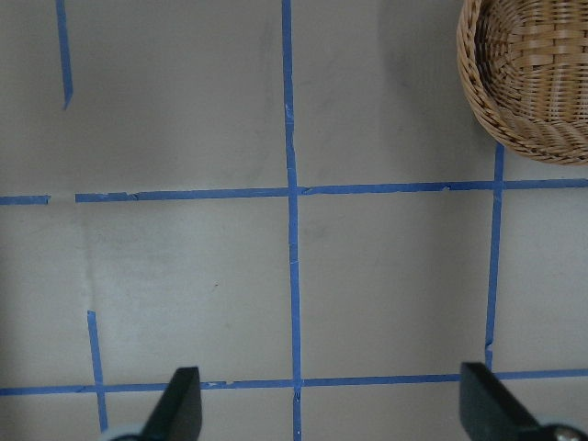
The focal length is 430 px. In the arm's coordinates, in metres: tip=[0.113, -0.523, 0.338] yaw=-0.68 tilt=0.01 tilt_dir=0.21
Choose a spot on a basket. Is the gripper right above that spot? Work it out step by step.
Basket: pixel (521, 48)
Spot straight below the gripper: (305, 240)
Offset right in the picture ≈ 0.234 m
Offset up in the picture ≈ 0.203 m
Picture right, in the arm's axes = (cos(yaw), sin(yaw)) = (cos(-0.68), sin(-0.68)) = (0.778, -0.629)
Picture up, in the arm's axes = (-sin(yaw), cos(yaw)) = (0.629, 0.778)
Move = offset right × picture right + offset up × picture up = 0.234 × (0.778, -0.629) + 0.203 × (0.629, 0.778) = (0.310, 0.011) m
Target = tip + move = (0.113, -0.523) + (0.310, 0.011) = (0.423, -0.512) m
Length of the move = √(0.310² + 0.011²) = 0.310 m
Lined up (within 0.02 m)? 0.310 ≥ 0.02, so no
